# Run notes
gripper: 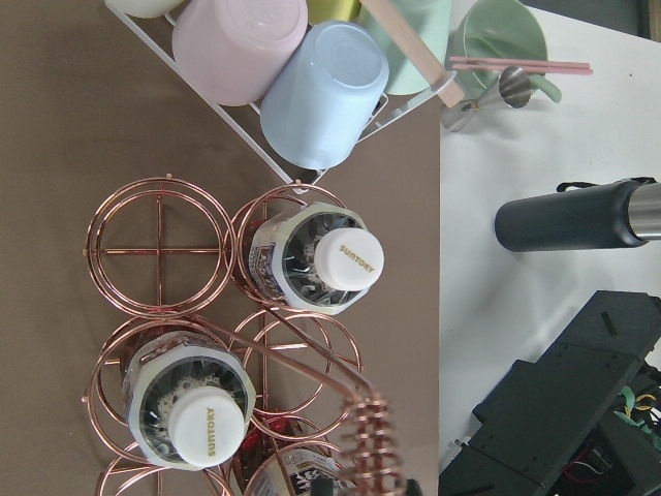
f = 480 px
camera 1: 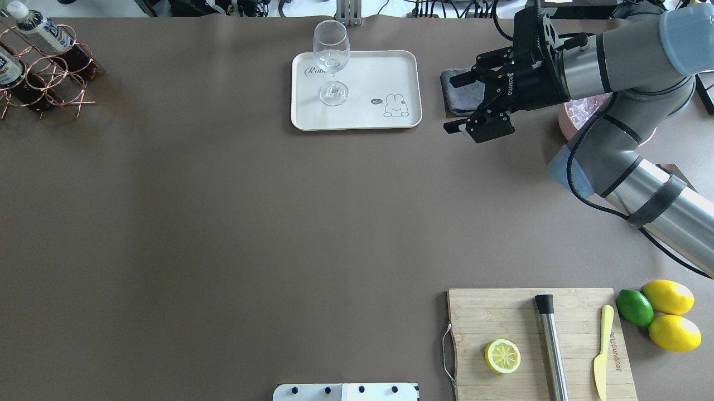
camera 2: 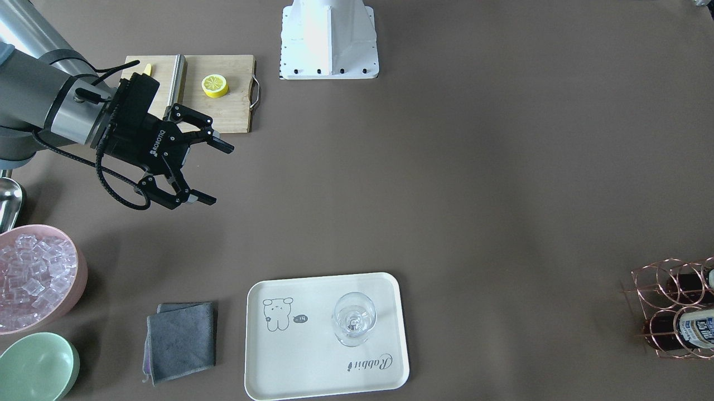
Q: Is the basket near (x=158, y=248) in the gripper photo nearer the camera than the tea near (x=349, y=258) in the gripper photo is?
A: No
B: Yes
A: A
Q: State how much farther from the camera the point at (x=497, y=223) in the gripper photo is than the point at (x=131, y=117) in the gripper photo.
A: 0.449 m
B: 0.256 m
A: B
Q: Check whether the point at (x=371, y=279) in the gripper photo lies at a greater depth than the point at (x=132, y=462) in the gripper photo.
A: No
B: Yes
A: A
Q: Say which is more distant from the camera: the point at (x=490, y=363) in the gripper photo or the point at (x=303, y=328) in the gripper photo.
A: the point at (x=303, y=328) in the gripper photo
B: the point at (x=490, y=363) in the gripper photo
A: B
